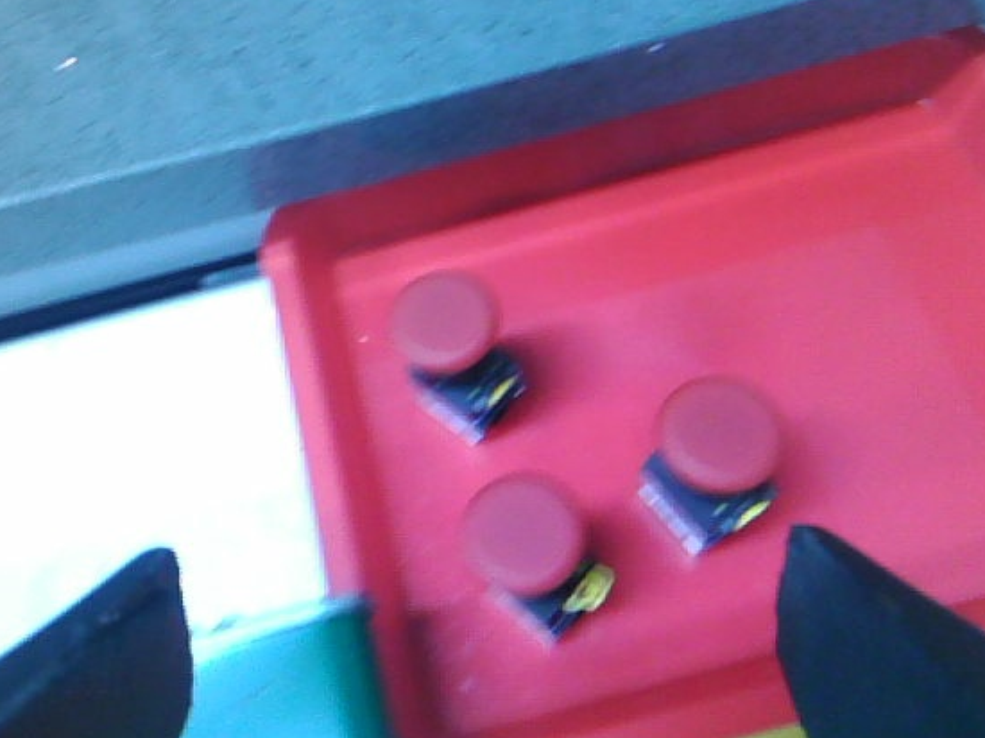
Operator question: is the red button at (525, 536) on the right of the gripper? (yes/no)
yes
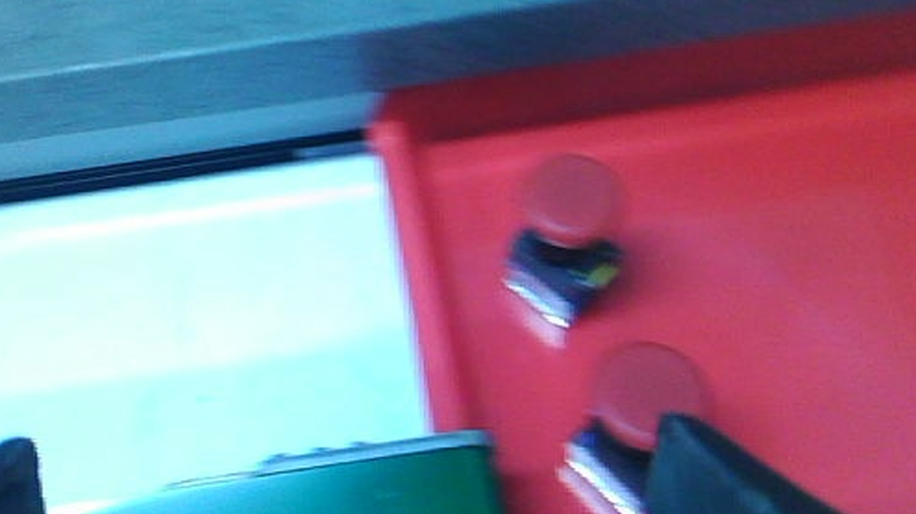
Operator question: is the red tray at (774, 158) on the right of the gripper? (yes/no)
yes
